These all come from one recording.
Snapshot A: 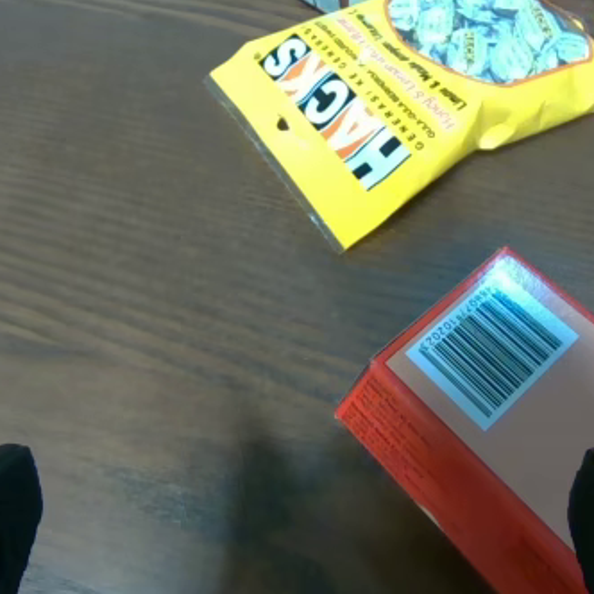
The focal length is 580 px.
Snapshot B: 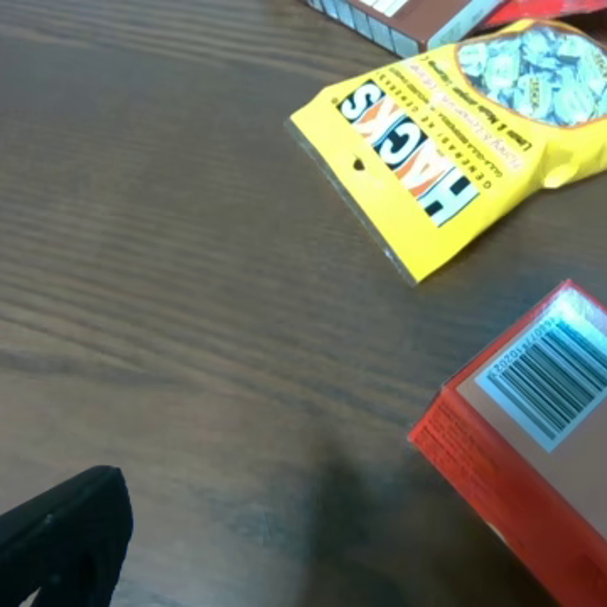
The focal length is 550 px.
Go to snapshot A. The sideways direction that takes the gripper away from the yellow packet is left.
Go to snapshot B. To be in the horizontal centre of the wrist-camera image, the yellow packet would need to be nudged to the left.
